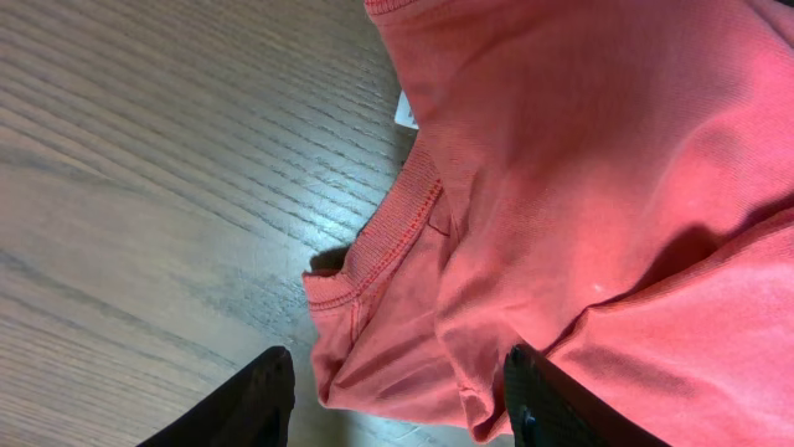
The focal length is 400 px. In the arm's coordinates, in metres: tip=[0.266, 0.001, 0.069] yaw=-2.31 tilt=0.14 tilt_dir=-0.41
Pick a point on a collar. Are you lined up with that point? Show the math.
Collar: pixel (385, 248)
Spot straight below the gripper: (406, 245)
Offset right in the picture ≈ -0.009 m
Offset up in the picture ≈ -0.002 m
Picture right, in the arm's axes = (cos(yaw), sin(yaw)) = (cos(-2.31), sin(-2.31)) = (-0.674, -0.739)
Picture up, in the arm's axes = (-sin(yaw), cos(yaw)) = (0.739, -0.674)
Move = offset right × picture right + offset up × picture up = -0.009 × (-0.674, -0.739) + (-0.002) × (0.739, -0.674) = (0.005, 0.008) m
Goal = tip + move = (0.266, 0.001) + (0.005, 0.008) = (0.271, 0.009) m
Distance to move = √(0.005² + 0.008²) = 0.009 m
Lined up (within 0.02 m)? 0.009 < 0.02, so yes
